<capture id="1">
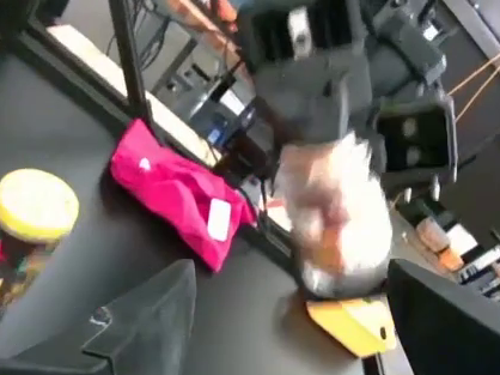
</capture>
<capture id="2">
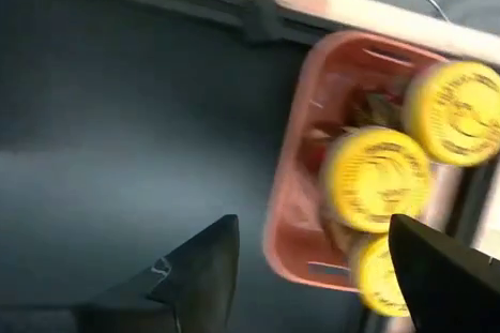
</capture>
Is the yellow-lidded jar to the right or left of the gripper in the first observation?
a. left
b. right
a. left
